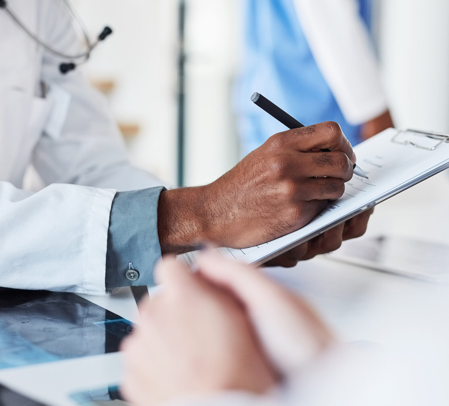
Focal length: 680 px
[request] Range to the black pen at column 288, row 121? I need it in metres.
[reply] Its depth is about 0.645 metres.
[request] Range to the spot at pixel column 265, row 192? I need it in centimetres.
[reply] Around 61.0 centimetres.
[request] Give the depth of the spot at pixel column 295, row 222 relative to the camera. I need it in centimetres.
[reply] Looks like 60.8 centimetres.
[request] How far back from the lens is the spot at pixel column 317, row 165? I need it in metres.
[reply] The depth is 0.607 metres.
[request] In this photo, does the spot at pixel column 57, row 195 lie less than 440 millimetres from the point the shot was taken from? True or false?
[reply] false
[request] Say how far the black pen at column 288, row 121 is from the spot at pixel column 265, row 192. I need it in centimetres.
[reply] Approximately 8.1 centimetres.
